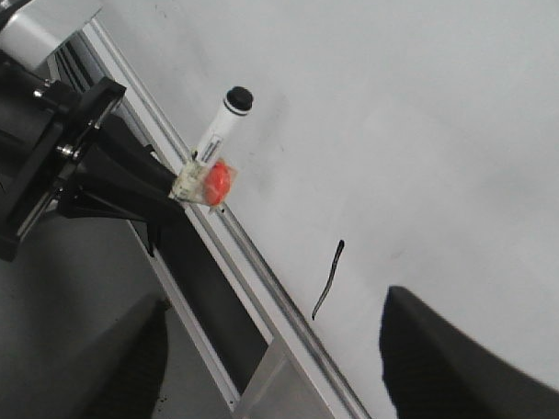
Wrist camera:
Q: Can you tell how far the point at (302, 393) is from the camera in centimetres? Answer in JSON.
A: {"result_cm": 45.9}
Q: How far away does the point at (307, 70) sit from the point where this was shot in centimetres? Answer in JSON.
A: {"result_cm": 25.3}
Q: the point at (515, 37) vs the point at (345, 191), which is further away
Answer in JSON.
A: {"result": "point at (345, 191)"}
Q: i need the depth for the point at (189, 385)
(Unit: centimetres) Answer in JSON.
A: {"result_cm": 114.8}
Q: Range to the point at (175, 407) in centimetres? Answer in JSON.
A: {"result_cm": 111.4}
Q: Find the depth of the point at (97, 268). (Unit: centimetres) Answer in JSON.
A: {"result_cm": 128.2}
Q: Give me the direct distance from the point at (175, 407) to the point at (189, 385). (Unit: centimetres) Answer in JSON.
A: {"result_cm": 6.0}
